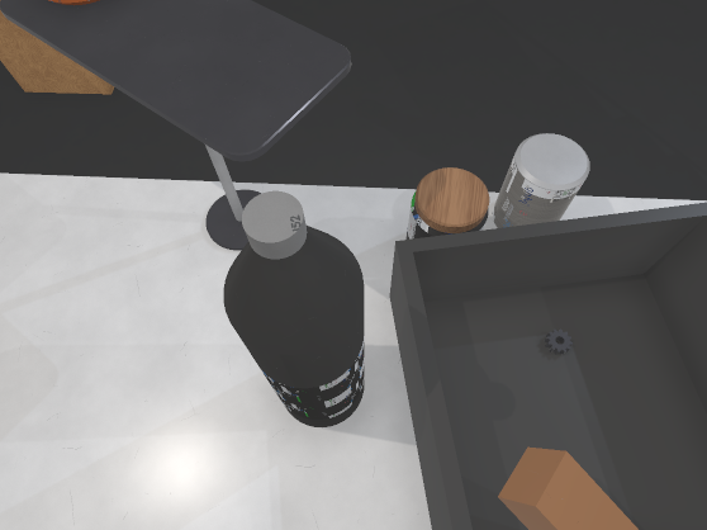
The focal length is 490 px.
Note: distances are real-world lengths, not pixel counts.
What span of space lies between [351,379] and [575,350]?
0.880 feet

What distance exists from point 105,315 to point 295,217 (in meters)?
0.41

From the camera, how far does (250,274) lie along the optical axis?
0.26 meters

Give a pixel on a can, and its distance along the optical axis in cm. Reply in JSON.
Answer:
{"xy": [541, 180], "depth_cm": 49.4}

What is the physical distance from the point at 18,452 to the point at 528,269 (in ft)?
1.80

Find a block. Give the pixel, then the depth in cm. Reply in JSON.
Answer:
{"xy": [579, 521], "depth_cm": 36.6}

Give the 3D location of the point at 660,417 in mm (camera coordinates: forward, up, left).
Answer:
(487, -150, -302)

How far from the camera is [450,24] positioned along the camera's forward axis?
2.09 meters

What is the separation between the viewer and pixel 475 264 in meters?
0.48

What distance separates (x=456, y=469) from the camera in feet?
1.18

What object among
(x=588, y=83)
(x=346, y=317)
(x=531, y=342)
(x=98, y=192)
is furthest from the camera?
(x=588, y=83)

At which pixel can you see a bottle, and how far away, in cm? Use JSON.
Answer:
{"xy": [299, 311], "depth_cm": 27.0}

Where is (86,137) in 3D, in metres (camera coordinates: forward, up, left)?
(1.838, 0.474, 0.996)

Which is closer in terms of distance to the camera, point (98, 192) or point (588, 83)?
point (98, 192)

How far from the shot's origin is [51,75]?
6.141ft

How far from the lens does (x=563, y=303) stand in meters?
0.55

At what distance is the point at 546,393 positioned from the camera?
500 mm

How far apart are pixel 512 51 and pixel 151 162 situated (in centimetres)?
146.3

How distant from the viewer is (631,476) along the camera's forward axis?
18.20 inches

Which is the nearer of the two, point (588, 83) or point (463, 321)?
point (463, 321)
